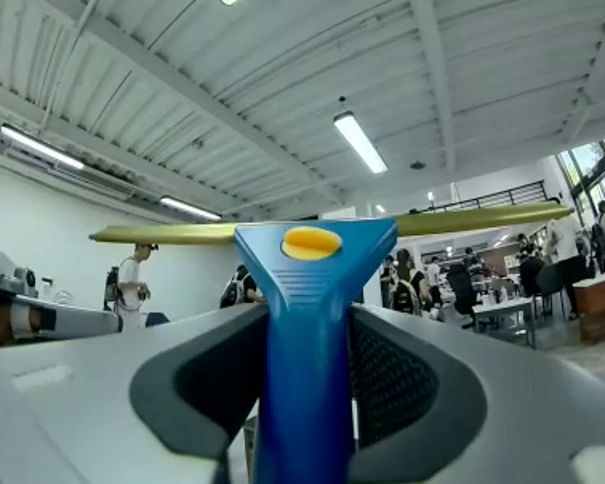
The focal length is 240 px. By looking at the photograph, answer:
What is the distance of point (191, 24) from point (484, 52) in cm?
239.6

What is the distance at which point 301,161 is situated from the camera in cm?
317.3

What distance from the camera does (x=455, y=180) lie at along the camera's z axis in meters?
3.230

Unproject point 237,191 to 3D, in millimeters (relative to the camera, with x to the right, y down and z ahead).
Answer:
(-1160, -870, 4158)

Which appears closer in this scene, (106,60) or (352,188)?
(106,60)

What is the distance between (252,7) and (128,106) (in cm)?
172.4

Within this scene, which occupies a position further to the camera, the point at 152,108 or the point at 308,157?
the point at 308,157

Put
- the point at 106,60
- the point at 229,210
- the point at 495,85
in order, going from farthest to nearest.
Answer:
the point at 229,210 > the point at 495,85 > the point at 106,60

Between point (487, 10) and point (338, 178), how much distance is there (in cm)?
254.0

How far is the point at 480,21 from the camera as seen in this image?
105.8 cm

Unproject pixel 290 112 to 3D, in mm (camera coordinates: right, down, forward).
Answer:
(-132, -1293, 2210)

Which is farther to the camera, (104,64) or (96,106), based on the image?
(96,106)

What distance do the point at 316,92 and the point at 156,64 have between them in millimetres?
1415

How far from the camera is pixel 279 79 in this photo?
5.828ft

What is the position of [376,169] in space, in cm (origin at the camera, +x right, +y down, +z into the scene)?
(89.7, -85.5, 271.9)

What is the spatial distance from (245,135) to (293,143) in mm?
671

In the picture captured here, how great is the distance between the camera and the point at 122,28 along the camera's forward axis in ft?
3.686

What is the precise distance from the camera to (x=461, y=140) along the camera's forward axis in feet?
8.682

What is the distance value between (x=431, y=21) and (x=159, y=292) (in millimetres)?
5620

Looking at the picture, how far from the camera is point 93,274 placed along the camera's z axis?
3589 millimetres

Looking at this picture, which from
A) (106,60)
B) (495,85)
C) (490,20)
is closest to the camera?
(490,20)

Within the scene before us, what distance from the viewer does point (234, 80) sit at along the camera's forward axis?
5.814 feet

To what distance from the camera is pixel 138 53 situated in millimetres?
1299
